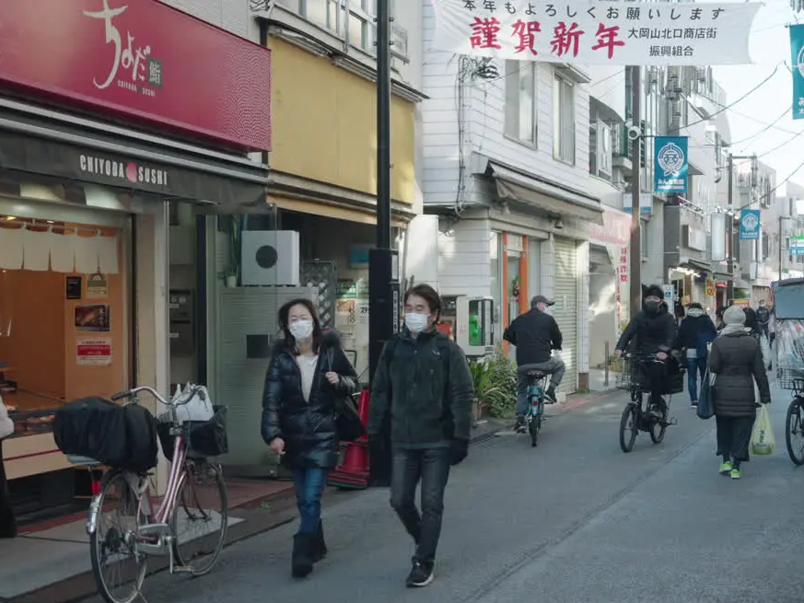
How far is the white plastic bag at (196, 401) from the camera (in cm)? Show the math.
Edges: (173, 402), (212, 402)
Real size ≈ 26.3 cm
Size in pixels = 212 - 173 = 39 px
Focal length ≈ 1100 px
Distance from the camera = focal length * real size / size in pixels = 1100 * 26.3 / 39 = 741.8 cm
